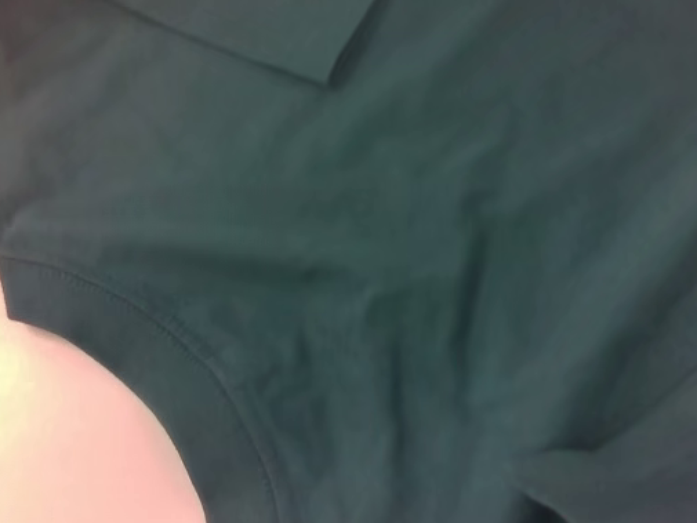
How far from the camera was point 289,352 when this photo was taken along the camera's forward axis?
294mm

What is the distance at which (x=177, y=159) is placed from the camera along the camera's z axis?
332 mm

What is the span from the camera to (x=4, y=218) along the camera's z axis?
0.33 m

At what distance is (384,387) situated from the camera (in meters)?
0.29

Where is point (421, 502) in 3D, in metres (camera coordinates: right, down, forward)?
(0.024, 0.078, 0.272)

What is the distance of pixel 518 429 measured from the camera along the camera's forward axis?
0.28 m

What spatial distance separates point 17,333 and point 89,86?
0.11m

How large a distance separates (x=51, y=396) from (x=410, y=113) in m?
0.17

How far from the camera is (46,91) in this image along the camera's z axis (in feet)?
1.15

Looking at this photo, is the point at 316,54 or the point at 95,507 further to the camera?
the point at 316,54

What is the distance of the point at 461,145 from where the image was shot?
1.056 ft

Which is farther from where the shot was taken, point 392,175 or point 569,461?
point 392,175

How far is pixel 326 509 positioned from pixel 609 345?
0.11 metres

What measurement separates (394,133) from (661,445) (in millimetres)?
150

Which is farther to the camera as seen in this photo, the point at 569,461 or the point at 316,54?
the point at 316,54

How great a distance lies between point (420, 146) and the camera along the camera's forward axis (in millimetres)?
323

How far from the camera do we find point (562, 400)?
0.28 m

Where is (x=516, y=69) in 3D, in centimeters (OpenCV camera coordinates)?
(6.8, -7.7, 33.3)

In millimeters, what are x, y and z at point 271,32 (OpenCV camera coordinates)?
(-33, -97, 354)

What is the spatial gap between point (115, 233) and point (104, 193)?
1.9cm

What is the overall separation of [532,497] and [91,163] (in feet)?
0.68
